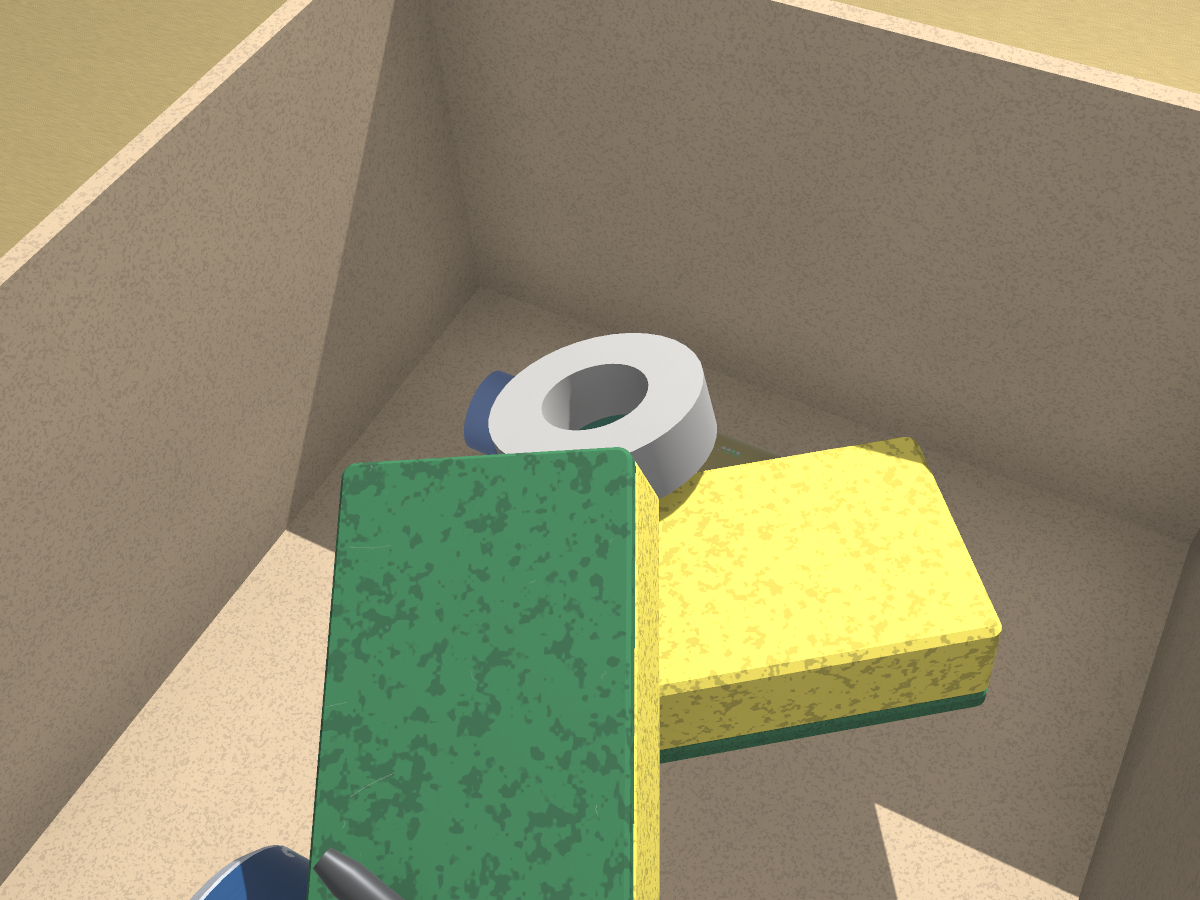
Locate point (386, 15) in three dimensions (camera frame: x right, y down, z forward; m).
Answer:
(-0.068, -0.138, 0.406)

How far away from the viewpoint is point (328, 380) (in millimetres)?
453

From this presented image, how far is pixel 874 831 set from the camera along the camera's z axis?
15.18 inches

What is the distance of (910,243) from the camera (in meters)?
0.40

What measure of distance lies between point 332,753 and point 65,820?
158 mm

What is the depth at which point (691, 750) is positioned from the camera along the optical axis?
0.34m

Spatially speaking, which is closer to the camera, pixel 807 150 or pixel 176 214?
pixel 176 214

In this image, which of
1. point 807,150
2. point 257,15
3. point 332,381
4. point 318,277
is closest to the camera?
point 807,150

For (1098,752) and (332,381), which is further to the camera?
(332,381)

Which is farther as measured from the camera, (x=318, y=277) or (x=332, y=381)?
(x=332, y=381)

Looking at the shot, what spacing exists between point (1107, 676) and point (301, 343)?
11.22 inches

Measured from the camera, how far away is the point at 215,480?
0.41 metres

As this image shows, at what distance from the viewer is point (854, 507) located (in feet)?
1.17

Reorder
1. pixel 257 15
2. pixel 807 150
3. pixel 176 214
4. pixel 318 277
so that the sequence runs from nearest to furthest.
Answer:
pixel 176 214 → pixel 807 150 → pixel 318 277 → pixel 257 15

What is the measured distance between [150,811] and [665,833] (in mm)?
161

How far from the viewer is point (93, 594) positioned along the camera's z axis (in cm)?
37.9

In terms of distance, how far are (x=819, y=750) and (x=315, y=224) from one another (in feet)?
0.76

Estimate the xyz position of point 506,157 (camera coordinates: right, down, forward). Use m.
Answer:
(-0.034, -0.106, 0.465)

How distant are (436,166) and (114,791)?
0.24m

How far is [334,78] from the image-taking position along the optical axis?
39.4 centimetres

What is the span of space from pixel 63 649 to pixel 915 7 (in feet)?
5.75

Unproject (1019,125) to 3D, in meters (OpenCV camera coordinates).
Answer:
(0.115, -0.089, 0.351)

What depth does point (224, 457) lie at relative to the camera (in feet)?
1.36
